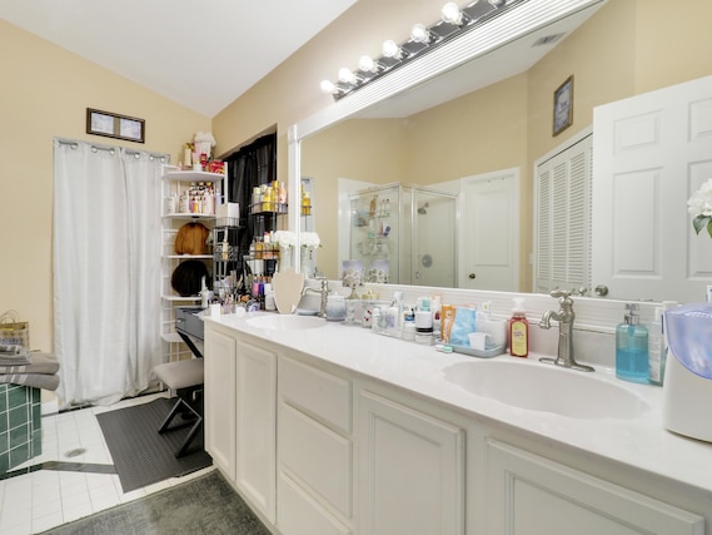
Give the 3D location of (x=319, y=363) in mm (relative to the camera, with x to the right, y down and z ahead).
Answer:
(-121, 323, 1253)

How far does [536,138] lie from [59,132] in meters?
3.35

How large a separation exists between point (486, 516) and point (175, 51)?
3.22 meters

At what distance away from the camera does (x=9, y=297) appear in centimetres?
272

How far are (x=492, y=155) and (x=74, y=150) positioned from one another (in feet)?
10.3

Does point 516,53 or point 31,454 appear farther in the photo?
point 31,454

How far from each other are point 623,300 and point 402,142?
1127mm

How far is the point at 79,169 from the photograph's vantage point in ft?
9.65

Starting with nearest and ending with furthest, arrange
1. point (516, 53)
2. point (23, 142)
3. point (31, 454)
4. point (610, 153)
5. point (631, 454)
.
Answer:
point (631, 454)
point (610, 153)
point (516, 53)
point (31, 454)
point (23, 142)

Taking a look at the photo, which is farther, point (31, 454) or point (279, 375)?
point (31, 454)

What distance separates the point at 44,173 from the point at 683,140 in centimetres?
374

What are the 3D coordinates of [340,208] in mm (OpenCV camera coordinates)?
(-85, -336, 2137)

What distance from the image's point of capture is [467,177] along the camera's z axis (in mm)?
1530

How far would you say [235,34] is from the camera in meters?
2.38

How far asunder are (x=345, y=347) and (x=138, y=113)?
3.08 m

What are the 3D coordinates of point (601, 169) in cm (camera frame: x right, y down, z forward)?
(77, -30, 117)

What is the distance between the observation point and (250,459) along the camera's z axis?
1.66 metres

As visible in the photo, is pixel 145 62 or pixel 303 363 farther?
pixel 145 62

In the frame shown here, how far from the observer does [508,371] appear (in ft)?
3.83

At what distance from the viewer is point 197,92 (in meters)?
3.17

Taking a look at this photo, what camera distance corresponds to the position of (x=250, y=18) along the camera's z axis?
7.27ft

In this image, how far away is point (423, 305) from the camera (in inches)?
60.6

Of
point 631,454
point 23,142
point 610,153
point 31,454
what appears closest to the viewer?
point 631,454
